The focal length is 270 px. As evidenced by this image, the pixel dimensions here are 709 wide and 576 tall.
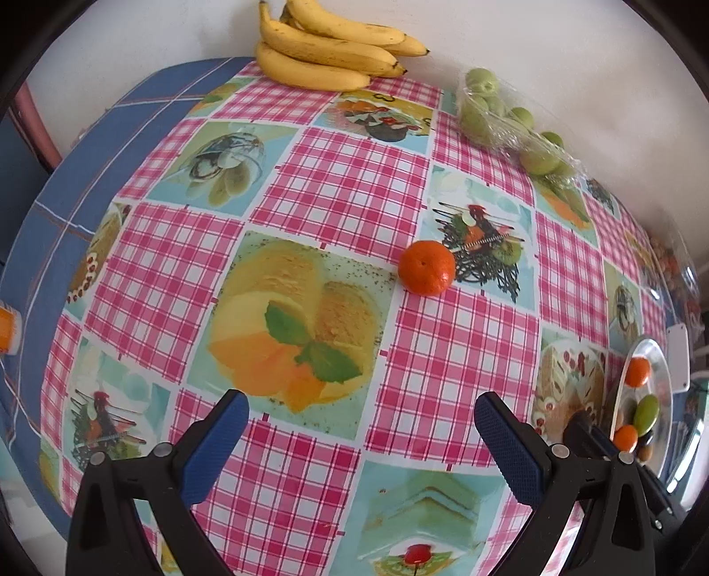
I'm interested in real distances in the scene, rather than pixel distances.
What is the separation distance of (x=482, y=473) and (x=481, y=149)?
1.063ft

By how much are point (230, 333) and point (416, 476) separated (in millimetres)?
152

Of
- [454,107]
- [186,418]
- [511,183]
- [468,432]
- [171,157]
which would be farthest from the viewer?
[454,107]

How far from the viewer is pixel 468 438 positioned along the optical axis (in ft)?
0.531

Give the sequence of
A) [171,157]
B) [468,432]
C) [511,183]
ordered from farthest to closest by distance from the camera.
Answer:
1. [511,183]
2. [171,157]
3. [468,432]

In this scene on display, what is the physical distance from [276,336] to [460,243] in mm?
157

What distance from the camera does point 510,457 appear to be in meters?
0.073

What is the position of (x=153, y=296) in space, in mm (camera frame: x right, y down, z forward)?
(-152, -11, 158)

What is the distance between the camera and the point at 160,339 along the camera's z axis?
5.94 inches

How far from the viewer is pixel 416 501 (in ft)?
0.474

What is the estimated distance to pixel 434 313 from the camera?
0.184 meters

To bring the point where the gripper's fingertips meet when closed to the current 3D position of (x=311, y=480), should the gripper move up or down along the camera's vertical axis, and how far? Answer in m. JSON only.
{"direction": "down", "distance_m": 0.068}

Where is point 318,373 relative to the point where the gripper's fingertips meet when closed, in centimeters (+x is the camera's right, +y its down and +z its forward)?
(-2.4, 0.3, 3.2)

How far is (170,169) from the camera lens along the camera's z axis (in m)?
0.190

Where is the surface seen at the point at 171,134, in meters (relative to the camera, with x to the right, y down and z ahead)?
(-0.214, -0.202, 0.204)

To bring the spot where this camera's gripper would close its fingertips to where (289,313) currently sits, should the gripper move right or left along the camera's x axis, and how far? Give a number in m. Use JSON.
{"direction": "left", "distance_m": 0.044}

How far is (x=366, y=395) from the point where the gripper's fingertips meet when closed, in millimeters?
36

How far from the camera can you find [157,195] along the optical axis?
181 millimetres

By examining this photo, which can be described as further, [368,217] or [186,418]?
[368,217]

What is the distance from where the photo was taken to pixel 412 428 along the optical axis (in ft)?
0.523

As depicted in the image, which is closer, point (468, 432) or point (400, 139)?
point (468, 432)

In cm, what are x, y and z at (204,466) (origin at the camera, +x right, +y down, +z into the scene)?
(-4.9, 4.9, 6.6)

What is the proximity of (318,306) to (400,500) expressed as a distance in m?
0.139

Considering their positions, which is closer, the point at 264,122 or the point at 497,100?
the point at 264,122

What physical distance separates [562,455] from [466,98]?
0.301m

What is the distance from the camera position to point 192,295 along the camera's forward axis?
0.163 metres
